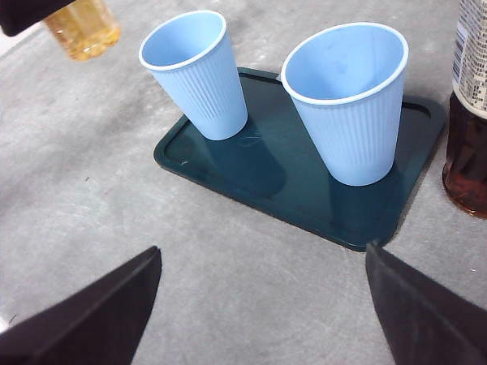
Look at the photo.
Counting pixel rows from the top of the image, which of the blue cup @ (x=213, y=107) or the bottle @ (x=479, y=173) has the lower row index?

The blue cup

As seen from the camera, a string stretched from the gripper to the blue cup would run in which direction, right or left?

Left

Which would a lidar pulse from the camera bounce back from sooner: the blue cup or the bottle @ (x=479, y=173)?

The bottle

If the blue cup tows the bottle @ (x=479, y=173) behind it, which way is the pair heading in the image, right or left?

Left

